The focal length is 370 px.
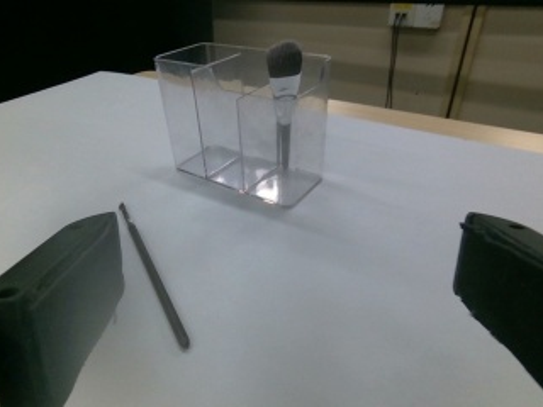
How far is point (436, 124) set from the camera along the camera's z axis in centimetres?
45.7

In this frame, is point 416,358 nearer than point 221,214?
Yes

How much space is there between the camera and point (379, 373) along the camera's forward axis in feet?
0.57

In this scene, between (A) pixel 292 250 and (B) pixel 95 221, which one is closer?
(B) pixel 95 221

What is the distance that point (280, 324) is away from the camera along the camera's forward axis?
198 millimetres

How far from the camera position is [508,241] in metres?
0.07

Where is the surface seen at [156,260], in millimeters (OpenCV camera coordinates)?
(-76, 38, 241)

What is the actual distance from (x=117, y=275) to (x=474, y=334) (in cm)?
18.0

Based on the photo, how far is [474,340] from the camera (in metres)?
0.19

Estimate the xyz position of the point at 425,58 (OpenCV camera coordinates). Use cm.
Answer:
(55.2, -52.3, 134.6)

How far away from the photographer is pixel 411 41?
1336mm

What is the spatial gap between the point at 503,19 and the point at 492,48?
87mm

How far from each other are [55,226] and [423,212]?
0.906ft

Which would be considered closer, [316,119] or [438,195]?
[316,119]

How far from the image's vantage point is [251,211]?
283mm

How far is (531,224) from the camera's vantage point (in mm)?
260

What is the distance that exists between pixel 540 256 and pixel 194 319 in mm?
171

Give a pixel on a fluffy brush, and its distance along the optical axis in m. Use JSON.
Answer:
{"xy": [285, 85], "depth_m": 0.228}
